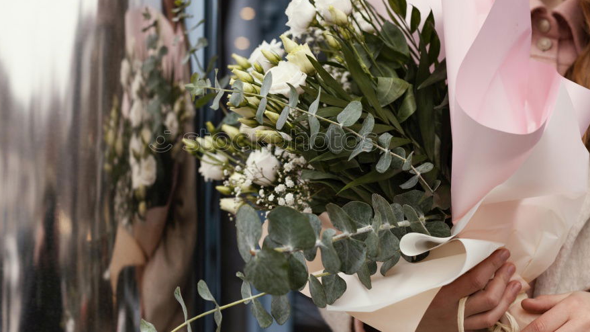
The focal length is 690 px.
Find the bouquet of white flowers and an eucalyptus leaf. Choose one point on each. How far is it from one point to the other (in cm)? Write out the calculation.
Bouquet of white flowers: at (330, 142), depth ≈ 74.8 cm
Eucalyptus leaf: at (248, 231), depth ≈ 60.2 cm
Offset in the image plane ≈ 11.6 cm
Depth offset = 74.8 - 60.2 = 14.6 cm
Total distance = √(offset in the image plane² + depth offset²) = √(11.6² + 14.6²) = 18.6 cm
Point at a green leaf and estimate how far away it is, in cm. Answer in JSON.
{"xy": [367, 179], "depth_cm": 77.9}
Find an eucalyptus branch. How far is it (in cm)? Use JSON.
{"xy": [341, 126], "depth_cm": 72.3}
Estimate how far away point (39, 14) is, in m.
0.970
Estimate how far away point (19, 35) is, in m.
0.963
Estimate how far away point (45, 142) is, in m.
0.977
